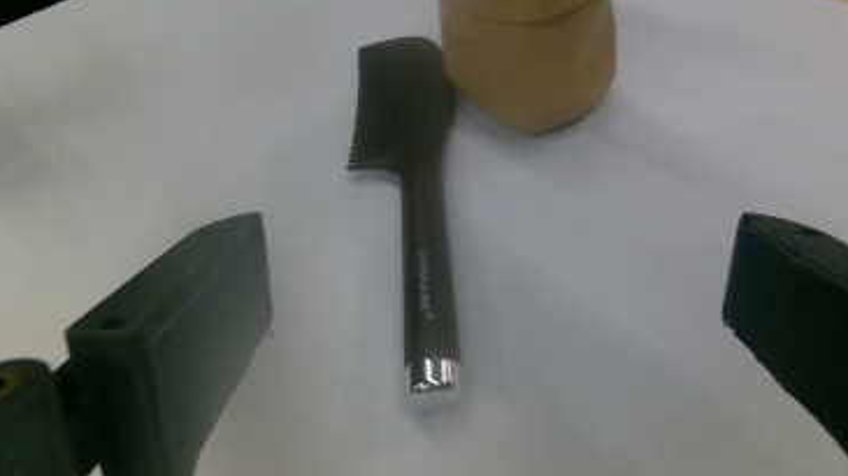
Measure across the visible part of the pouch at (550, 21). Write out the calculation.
Actual size: about 7.7 cm
Edges: (442, 32), (615, 15)
Apparent size = sqrt((615 - 442)^2 + (32 - 15)^2) = 174 px
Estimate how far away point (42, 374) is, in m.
0.054
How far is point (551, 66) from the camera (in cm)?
21.2
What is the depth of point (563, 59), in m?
0.211
